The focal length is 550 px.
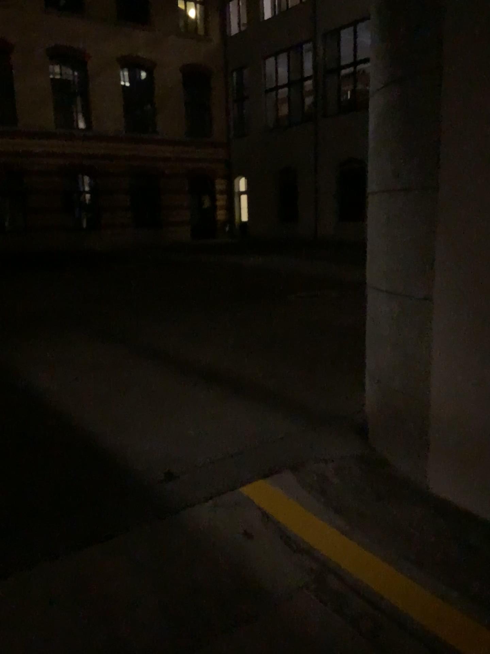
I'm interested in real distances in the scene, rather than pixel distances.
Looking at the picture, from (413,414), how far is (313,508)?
693mm

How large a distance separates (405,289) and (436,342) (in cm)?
31

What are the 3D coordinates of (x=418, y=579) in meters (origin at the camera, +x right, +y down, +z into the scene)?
(0.68, 1.00, 2.12)

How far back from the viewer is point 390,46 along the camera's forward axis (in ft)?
8.68

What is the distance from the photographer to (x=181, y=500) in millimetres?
2699

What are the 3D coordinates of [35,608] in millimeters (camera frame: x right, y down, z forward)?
(-764, 1057, 2010)

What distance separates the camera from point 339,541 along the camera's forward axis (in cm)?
236

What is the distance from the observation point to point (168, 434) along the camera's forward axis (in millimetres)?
3555

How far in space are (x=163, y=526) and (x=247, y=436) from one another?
1048 mm

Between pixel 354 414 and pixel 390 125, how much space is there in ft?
6.43

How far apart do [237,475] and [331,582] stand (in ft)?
3.02

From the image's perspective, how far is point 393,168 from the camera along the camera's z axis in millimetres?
2688

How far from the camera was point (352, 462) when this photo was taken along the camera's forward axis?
3.04 metres

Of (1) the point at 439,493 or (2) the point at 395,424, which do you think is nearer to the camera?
(1) the point at 439,493

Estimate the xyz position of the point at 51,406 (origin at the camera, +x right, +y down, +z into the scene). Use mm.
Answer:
(-1499, 671, 4254)

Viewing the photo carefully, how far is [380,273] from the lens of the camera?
299cm

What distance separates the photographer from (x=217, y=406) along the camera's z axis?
159 inches

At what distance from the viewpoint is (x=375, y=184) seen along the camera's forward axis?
9.47 ft

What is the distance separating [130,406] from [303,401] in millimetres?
1311
